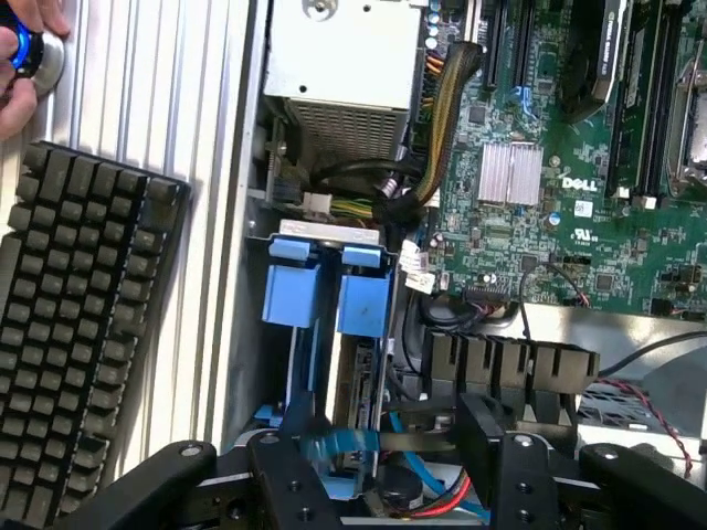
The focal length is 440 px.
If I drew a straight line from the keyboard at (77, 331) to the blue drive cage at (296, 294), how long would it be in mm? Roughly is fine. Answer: approximately 234 mm
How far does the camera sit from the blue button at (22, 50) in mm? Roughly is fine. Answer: approximately 323 mm
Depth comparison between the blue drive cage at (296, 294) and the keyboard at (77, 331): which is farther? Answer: the keyboard
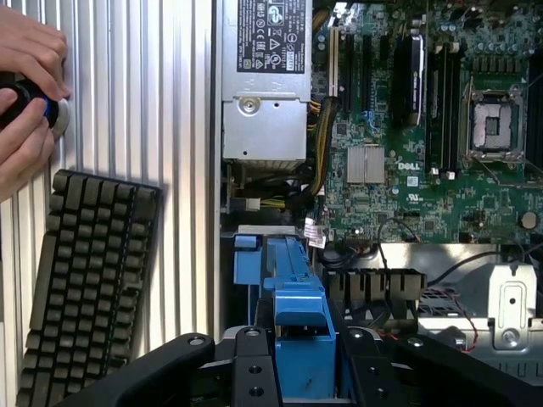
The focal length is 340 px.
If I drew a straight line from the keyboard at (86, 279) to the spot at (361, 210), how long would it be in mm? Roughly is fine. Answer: approximately 338 mm
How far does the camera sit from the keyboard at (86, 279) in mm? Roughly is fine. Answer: approximately 393 mm
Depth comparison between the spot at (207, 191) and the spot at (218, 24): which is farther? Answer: the spot at (207, 191)
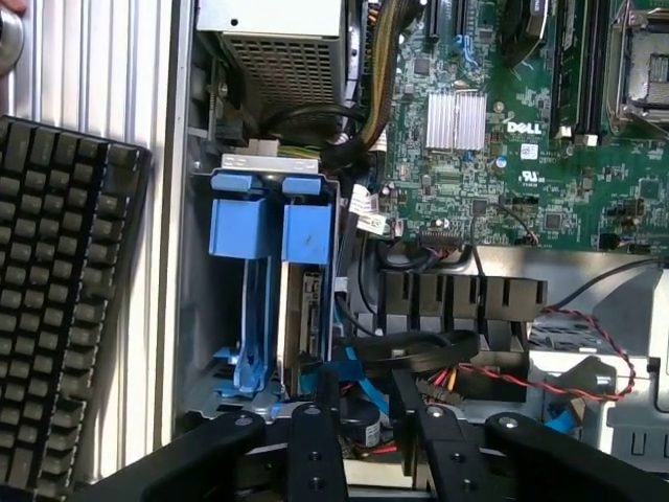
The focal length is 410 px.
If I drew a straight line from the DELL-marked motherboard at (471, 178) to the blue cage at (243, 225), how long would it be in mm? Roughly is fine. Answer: approximately 206 mm
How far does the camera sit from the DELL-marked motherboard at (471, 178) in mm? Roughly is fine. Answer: approximately 323 mm
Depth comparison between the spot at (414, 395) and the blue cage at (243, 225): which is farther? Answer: the blue cage at (243, 225)
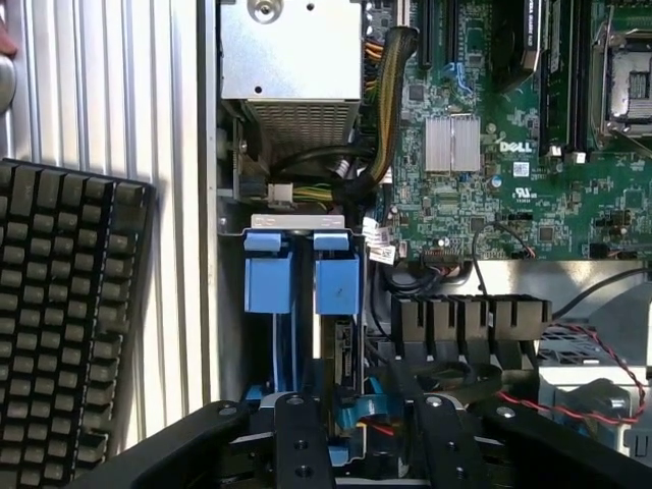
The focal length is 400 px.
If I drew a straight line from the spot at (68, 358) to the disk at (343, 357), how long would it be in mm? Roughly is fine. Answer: approximately 245 mm
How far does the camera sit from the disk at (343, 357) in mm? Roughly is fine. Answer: approximately 202 mm
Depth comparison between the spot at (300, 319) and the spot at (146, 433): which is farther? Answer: the spot at (146, 433)
